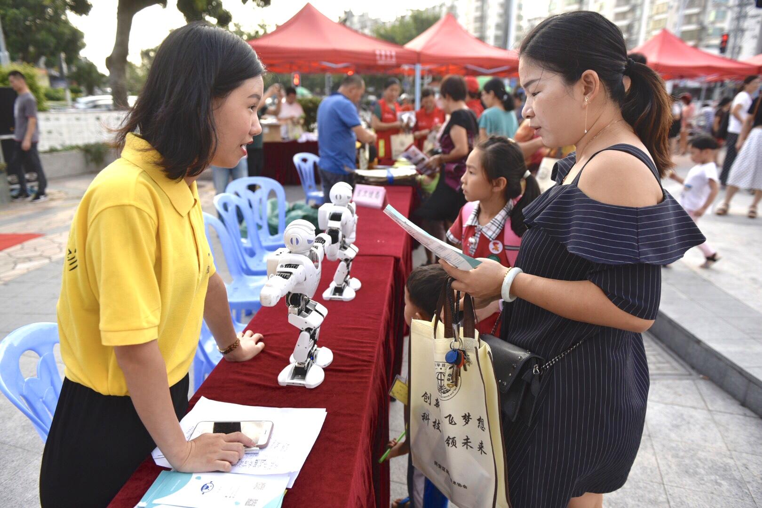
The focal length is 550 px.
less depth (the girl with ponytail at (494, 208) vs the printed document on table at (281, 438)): the printed document on table
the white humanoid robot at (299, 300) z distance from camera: 1230 mm
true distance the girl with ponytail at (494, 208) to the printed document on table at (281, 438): 1131 mm
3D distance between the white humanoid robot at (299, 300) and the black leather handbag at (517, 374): 490 mm
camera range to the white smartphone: 1044 mm
